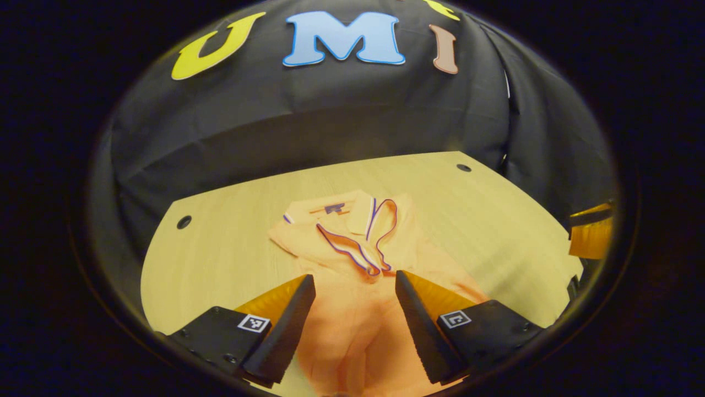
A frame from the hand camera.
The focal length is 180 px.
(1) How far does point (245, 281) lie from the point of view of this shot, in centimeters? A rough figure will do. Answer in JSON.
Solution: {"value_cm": 23}
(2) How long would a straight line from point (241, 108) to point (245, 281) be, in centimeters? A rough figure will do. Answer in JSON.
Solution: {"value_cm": 51}
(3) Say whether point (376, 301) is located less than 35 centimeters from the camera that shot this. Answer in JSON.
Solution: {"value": true}
